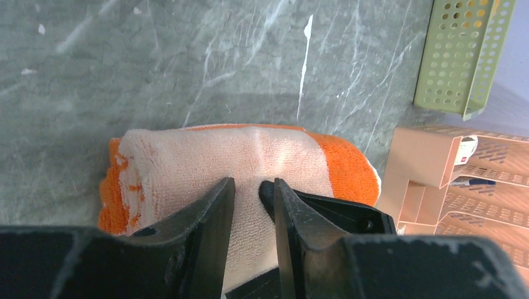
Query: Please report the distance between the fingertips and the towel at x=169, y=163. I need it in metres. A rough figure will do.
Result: 0.05 m
